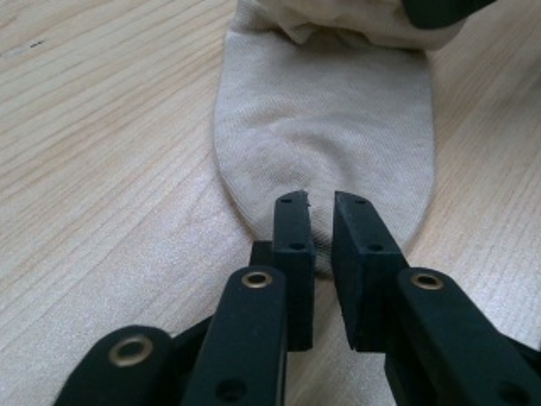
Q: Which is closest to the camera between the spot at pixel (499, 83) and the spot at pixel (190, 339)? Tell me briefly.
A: The spot at pixel (190, 339), it seems.
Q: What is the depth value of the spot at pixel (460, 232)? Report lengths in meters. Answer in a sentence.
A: I'd say 0.120 m.
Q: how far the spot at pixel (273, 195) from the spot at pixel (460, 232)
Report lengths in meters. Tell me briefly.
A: About 0.066 m apart.
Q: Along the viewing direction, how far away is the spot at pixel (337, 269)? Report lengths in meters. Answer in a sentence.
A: I'd estimate 0.088 m.
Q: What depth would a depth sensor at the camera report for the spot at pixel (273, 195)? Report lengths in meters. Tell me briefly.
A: Estimated at 0.105 m.
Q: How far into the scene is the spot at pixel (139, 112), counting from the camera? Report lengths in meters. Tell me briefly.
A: 0.140 m.
